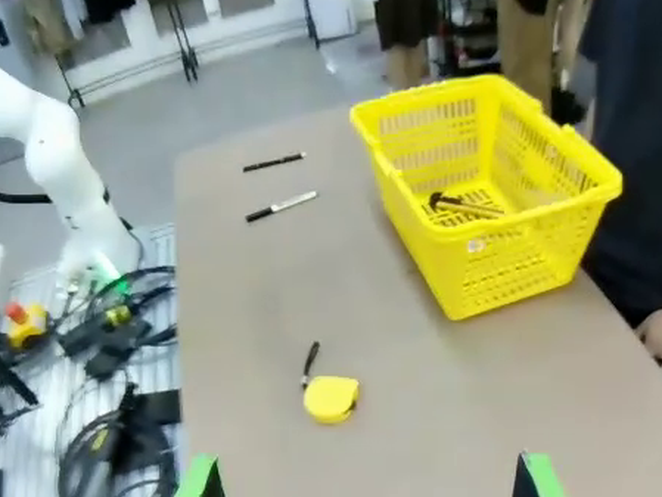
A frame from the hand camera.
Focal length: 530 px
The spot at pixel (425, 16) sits 227.2 centimeters from the camera.
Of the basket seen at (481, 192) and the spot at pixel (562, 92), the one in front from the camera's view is the basket seen at (481, 192).
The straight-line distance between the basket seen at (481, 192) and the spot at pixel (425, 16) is 169.4 centimeters.
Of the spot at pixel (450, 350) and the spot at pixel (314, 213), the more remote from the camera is the spot at pixel (314, 213).
